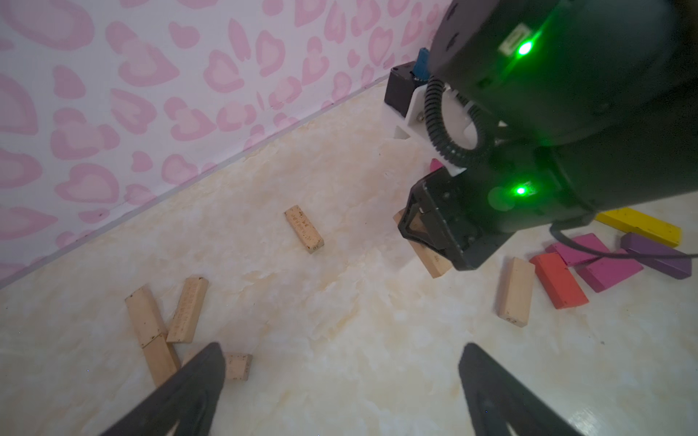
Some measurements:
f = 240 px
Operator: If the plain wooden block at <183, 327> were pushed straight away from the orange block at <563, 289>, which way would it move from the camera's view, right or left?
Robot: left
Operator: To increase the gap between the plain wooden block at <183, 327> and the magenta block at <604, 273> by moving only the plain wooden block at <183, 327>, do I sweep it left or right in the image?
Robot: left
